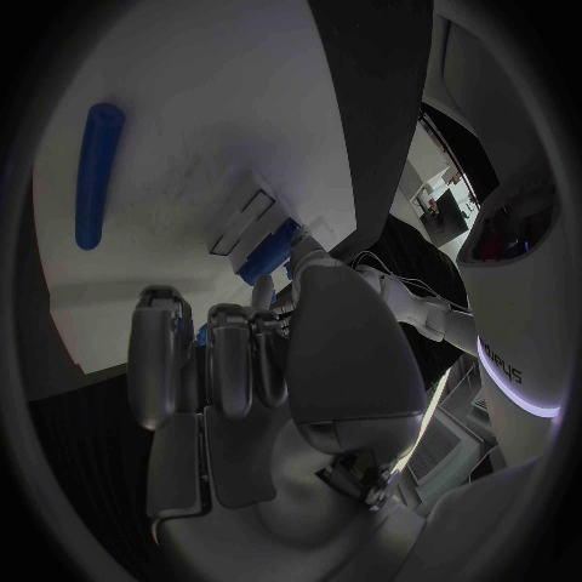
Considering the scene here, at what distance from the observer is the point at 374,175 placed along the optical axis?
170 mm

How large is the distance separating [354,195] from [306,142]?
12.8cm

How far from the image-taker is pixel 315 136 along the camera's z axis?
0.295 ft

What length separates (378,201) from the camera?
0.26 m

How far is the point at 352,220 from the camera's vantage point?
25.8cm

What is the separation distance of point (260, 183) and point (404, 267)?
147.5 centimetres

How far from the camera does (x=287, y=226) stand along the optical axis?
0.12 metres

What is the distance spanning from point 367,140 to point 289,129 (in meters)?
0.09

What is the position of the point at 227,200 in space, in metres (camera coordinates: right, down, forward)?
(-0.040, -0.048, 0.099)

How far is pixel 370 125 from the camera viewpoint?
9.9 centimetres

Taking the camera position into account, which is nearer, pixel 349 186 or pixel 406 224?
pixel 349 186

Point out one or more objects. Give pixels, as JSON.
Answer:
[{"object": "blue rod", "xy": [97, 173]}]

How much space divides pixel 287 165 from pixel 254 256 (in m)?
0.07

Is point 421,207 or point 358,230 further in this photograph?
point 421,207

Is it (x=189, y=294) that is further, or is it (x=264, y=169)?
(x=189, y=294)

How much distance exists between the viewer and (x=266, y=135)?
0.07 meters

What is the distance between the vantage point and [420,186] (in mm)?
994

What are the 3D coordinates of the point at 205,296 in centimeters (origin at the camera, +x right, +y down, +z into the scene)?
(-10.1, 0.6, 18.9)
